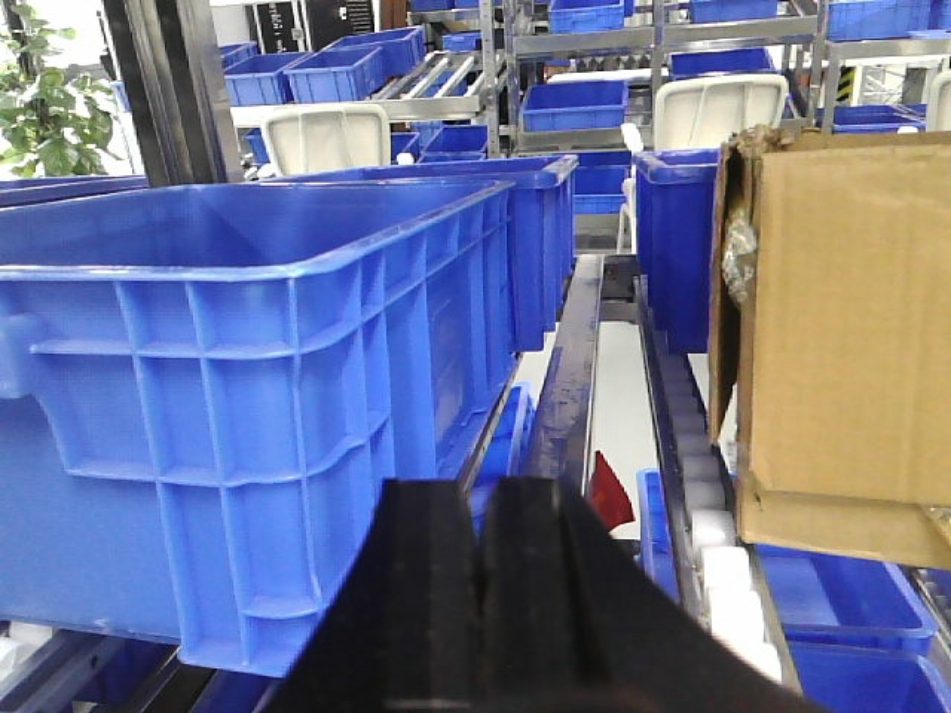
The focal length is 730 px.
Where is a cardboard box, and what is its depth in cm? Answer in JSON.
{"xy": [834, 349], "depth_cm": 32.3}
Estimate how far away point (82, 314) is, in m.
0.25
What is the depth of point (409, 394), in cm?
36.6
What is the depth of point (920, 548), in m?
0.34
